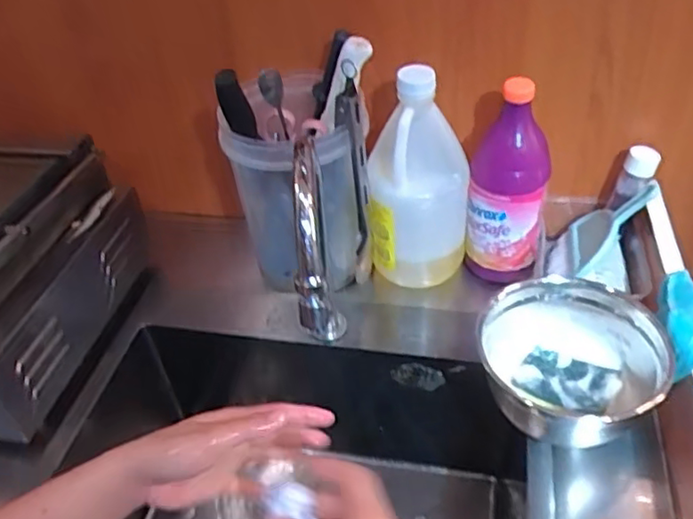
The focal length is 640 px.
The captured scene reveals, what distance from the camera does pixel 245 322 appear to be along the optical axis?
76.5 cm

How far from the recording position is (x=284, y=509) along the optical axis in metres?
0.368

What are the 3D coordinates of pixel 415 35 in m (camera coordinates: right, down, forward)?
(0.094, -0.302, 0.858)

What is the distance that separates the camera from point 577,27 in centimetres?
69.6

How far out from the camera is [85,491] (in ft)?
1.366

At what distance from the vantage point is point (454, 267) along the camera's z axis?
78.8cm

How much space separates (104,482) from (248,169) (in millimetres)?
352

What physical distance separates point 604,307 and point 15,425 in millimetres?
590

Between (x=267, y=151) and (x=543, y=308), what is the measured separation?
326mm

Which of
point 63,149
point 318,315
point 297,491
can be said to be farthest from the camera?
point 63,149

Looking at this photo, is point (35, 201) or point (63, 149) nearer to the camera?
point (35, 201)

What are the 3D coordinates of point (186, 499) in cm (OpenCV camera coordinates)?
(-11.3, 16.9, 44.9)

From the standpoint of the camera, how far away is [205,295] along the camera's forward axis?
0.828m

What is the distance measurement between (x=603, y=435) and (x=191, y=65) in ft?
2.057

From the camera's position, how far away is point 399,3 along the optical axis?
791 millimetres

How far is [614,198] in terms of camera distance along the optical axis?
2.473 feet

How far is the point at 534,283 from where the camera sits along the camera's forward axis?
0.653 m

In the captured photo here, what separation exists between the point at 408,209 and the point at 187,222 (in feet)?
1.250

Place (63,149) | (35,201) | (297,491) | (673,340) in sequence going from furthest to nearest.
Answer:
1. (63,149)
2. (35,201)
3. (673,340)
4. (297,491)

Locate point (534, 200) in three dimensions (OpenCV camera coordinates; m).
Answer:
(0.206, -0.065, 0.697)

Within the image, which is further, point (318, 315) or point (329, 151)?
point (329, 151)

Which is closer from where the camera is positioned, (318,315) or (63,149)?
(318,315)

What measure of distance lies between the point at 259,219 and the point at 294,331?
136 millimetres
